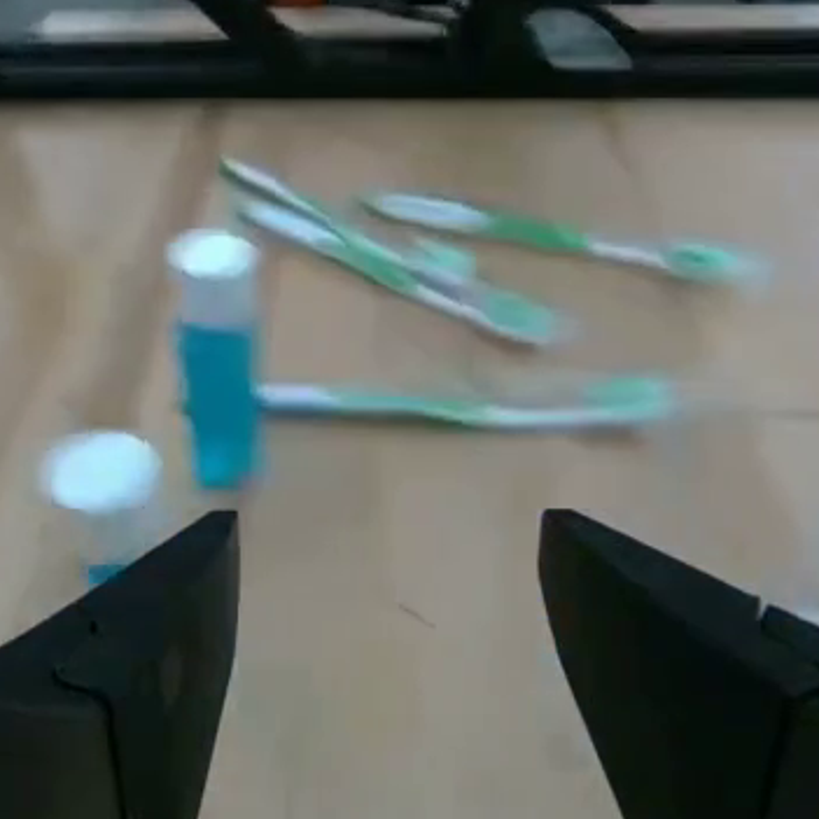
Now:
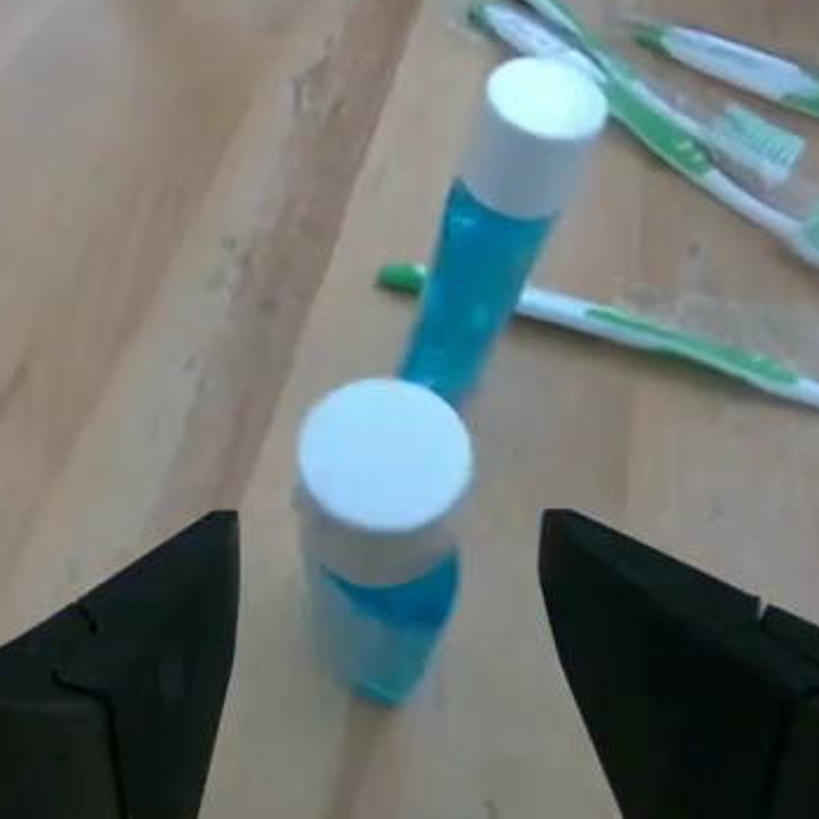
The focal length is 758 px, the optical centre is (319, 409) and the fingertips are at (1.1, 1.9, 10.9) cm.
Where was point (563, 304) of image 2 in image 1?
[313, 395]
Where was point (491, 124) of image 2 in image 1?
[183, 279]
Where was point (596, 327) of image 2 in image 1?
[340, 406]
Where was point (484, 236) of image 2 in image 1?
[206, 351]
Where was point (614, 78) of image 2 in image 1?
[346, 238]
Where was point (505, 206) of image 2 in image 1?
[206, 327]
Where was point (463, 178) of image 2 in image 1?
[182, 316]
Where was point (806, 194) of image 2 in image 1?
[483, 291]
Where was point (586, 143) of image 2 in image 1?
[245, 277]
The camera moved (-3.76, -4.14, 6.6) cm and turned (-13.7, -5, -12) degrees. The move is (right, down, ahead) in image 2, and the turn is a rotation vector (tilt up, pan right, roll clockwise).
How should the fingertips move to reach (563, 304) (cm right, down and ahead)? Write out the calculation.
In image 1: (313, 395)
Lens distortion: small
Without the rotation = (313, 395) rotated by (13.7, 5, 12) degrees = (403, 216)
Disparity in x = 403 - 563 = -160 px
Pixels from centre = 403 - 319 = 84 px
Depth = (focal length * move right - pixels from centre * move ahead) / disparity = (758 * (-3.76) - 84 * 6.6) / (-160) = (-2850.08 - 554.4) / (-160) = -3404.48 / (-160) = 21.3 cm
Right of the camera = (x - centre x) * depth / focal length = (563 - 319) * 21.3 / 758 = 6.9 cm
Down from the camera = (y - centre y) * depth / focal length = (304 - 409) * 21.3 / 758 = -3.0 cm
Offset = (right, down, depth) - fingertips = (6.9, -3.0, 21.3) - (1.1, 1.9, 10.9) = (5.8, -4.9, 10.4) cm
Is that point where the fingertips would close? no
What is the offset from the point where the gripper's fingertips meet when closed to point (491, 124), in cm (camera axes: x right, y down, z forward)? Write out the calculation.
In image 1: (183, 279)
Lens distortion: small
Without the rotation = (183, 279) rotated by (13.7, 5, 12) degrees = (294, 63)
Disparity in x = 294 - 491 = -197 px
Pixels from centre = 294 - 319 = -25 px
Depth = (focal length * move right - pixels from centre * move ahead) / disparity = (758 * (-3.76) - (-25) * 6.6) / (-197) = (-2850.08 - (-165)) / (-197) = -2685.08 / (-197) = 13.6 cm
Right of the camera = (x - centre x) * depth / focal length = (491 - 319) * 13.6 / 758 = 3.1 cm
Down from the camera = (y - centre y) * depth / focal length = (124 - 409) * 13.6 / 758 = -5.1 cm
Offset = (right, down, depth) - fingertips = (3.1, -5.1, 13.6) - (1.1, 1.9, 10.9) = (2.0, -7.0, 2.7) cm
Is that point where the fingertips would close? no
